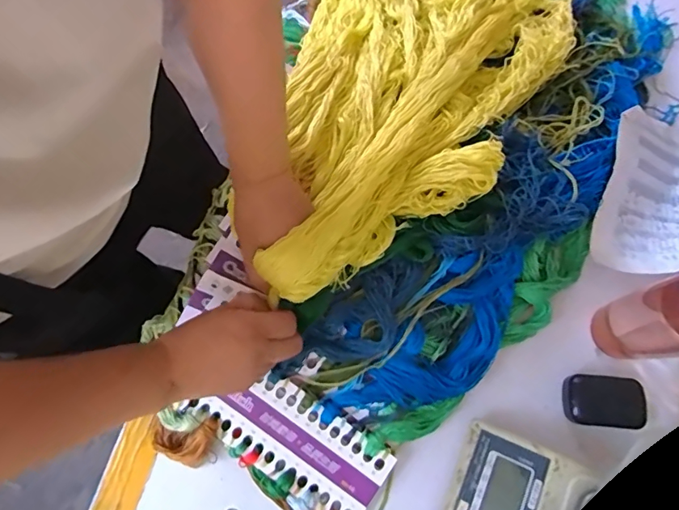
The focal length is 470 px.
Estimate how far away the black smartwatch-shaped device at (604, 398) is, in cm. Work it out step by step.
Opposite edges: (562, 397), (646, 405)
Real size ≈ 8.9 cm
Size in the image = √((646 - 562)² + (405 - 397)²) = 84 px
Depth = focal length × real size / size in the image = 470 × 8.9 / 84 = 49.8 cm
